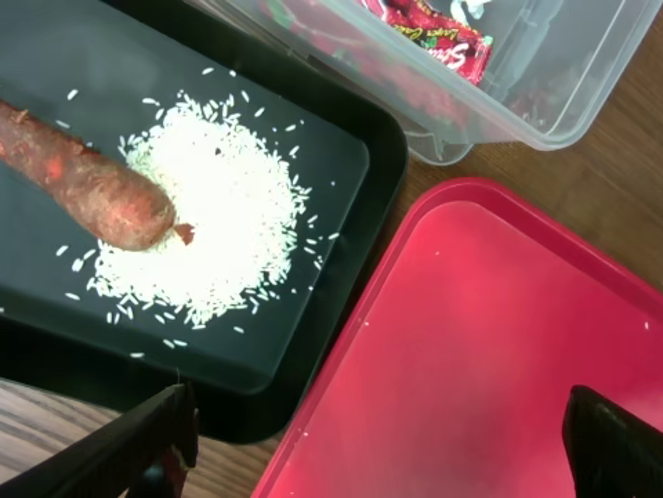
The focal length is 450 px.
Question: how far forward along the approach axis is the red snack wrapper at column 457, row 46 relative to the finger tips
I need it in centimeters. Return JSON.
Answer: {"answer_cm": 21.2}

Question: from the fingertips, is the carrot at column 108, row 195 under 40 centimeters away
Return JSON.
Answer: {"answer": true}

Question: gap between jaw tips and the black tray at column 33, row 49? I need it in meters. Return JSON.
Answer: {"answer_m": 0.245}

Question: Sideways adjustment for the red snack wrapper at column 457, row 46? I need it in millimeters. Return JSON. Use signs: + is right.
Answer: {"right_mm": 43}

